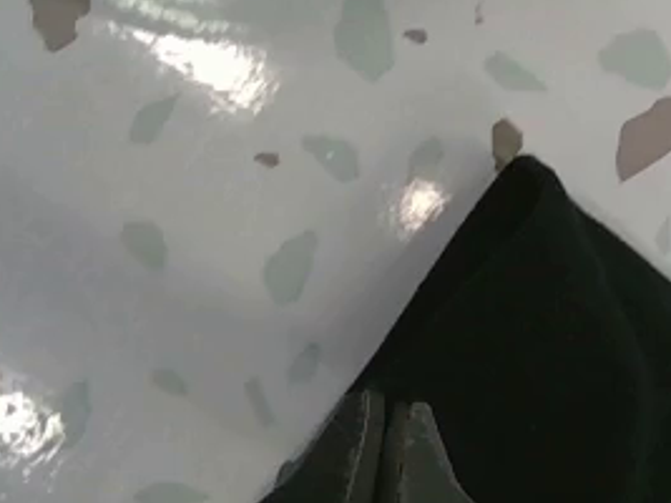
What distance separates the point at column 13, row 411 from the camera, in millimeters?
213 millimeters

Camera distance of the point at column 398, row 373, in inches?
8.6 inches

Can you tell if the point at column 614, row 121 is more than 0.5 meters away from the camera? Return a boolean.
False

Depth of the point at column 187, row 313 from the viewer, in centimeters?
21.4 centimeters

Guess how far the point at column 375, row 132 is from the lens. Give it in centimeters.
21.5 centimeters

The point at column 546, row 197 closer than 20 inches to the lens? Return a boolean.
True

